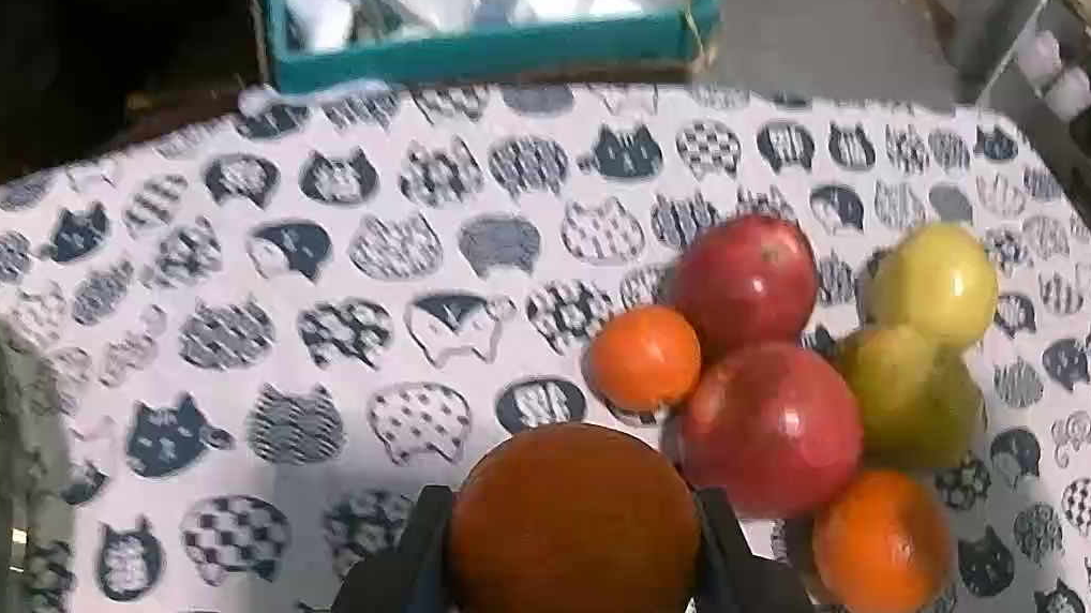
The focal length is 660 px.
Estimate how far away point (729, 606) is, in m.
0.083
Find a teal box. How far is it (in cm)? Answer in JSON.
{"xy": [676, 38], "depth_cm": 48.4}
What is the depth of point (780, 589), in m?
0.084
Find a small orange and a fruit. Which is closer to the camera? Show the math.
Small orange: pixel (646, 357), depth ≈ 26.4 cm
Fruit: pixel (574, 531), depth ≈ 9.4 cm
Compare the depths: 9.4 < 26.4
Closer: fruit
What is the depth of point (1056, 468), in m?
0.302
